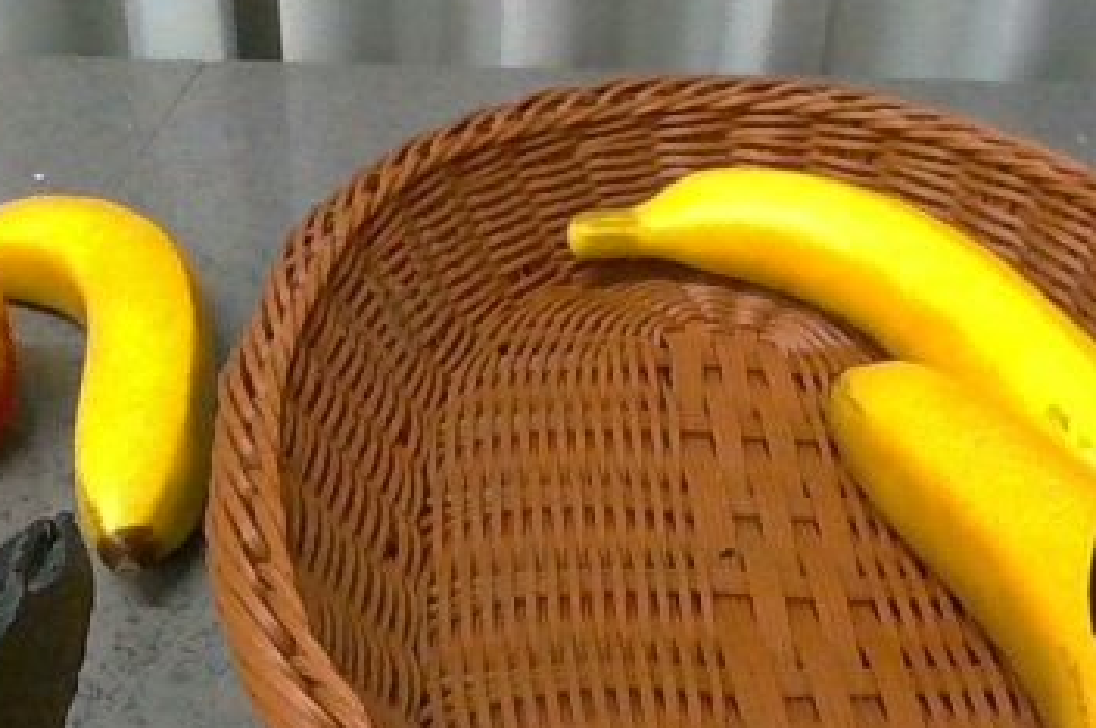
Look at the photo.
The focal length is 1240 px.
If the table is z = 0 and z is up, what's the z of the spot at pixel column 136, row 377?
3.7 centimetres
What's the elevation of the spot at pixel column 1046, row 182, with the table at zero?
6.4 centimetres
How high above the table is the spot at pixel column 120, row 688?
0.0 centimetres
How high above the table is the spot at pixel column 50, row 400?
0.0 centimetres
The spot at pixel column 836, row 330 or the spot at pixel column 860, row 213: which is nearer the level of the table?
the spot at pixel column 836, row 330
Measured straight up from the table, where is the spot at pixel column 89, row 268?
3.7 centimetres
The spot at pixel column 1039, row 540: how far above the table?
4.5 centimetres
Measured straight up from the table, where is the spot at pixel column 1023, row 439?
4.6 centimetres
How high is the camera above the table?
22.9 centimetres
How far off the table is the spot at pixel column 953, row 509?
3.8 centimetres
